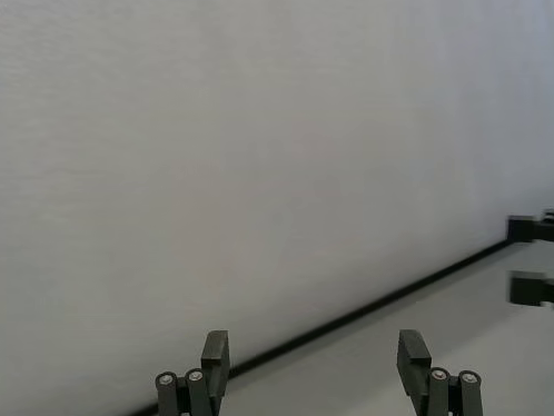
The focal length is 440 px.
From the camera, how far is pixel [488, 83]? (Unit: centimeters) I'd estimate 68.1 centimeters.
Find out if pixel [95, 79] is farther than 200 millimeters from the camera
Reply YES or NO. YES.
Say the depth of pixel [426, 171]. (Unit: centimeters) The depth is 61.6 centimeters.
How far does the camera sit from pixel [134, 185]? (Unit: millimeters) Roughly 437 millimeters.
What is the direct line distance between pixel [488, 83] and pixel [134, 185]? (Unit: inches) 22.1 inches
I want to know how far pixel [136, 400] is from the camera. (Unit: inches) That's 16.7 inches.
